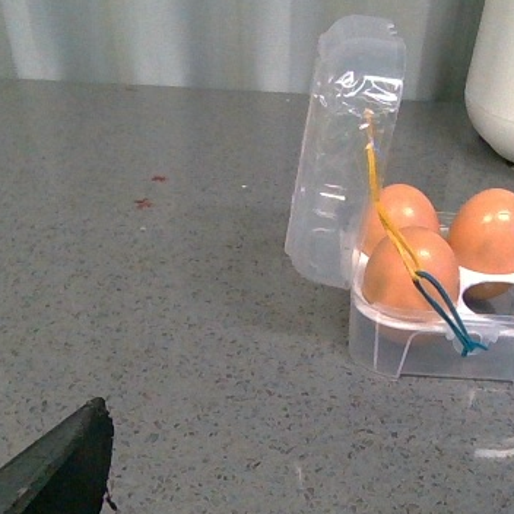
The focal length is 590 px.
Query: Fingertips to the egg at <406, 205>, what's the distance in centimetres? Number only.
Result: 19.4
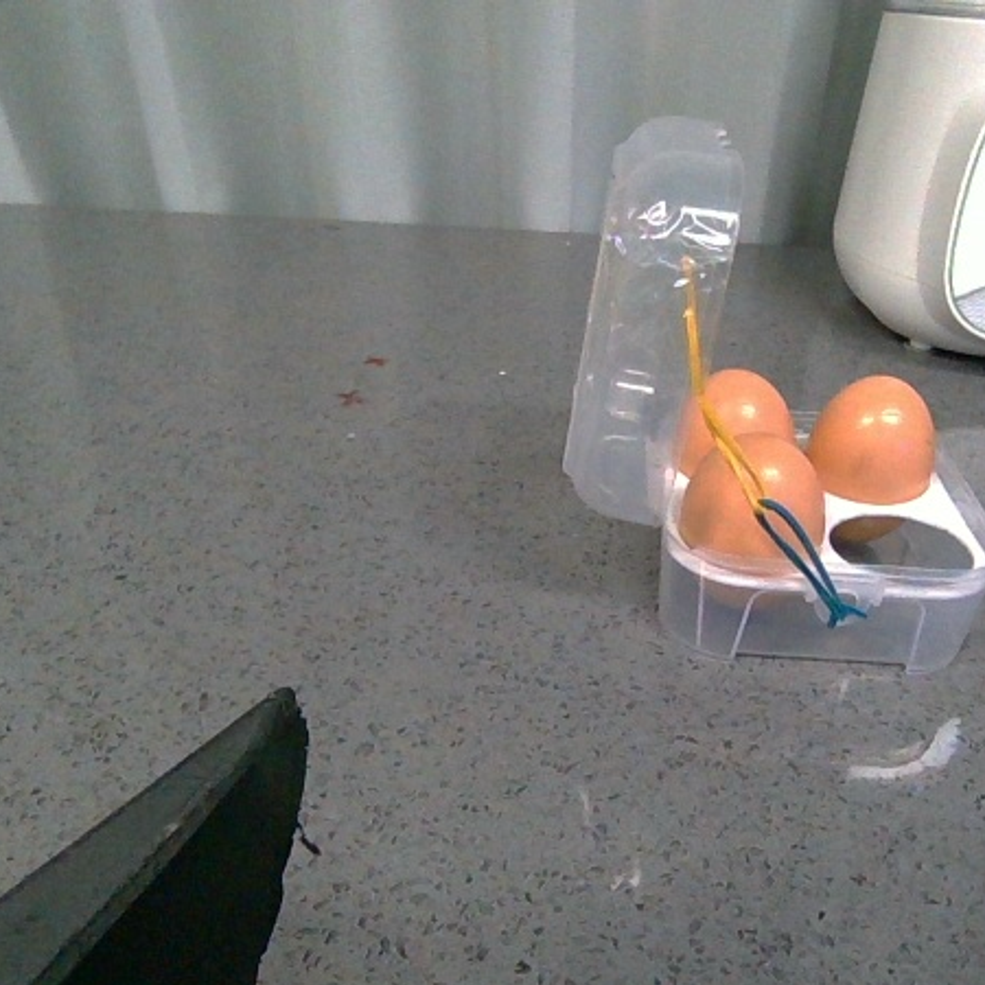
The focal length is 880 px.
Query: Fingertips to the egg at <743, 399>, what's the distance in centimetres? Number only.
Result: 19.4
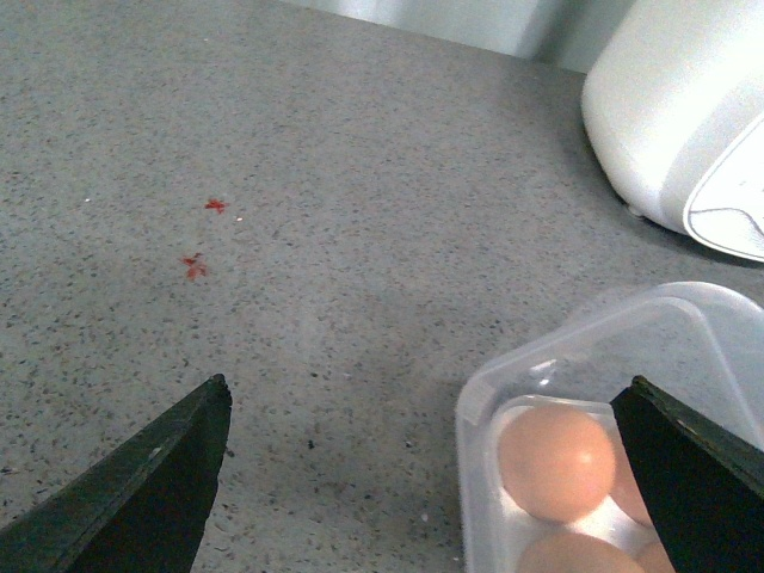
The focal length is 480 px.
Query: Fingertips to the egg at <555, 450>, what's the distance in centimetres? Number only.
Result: 8.6
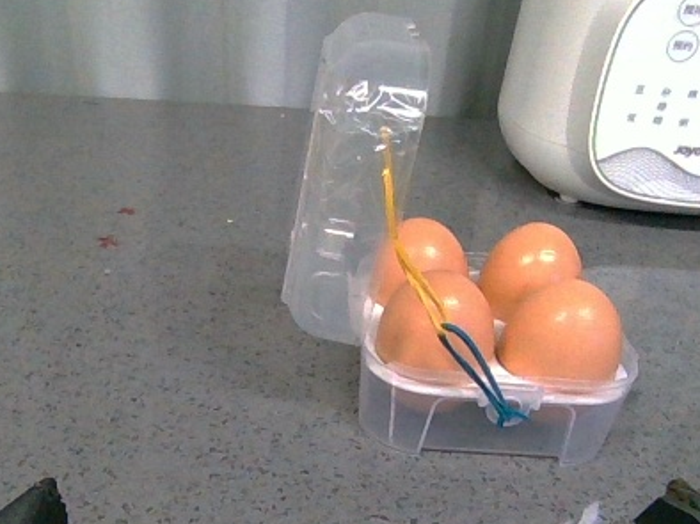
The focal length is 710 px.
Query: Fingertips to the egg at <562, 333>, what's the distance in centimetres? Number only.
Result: 16.7
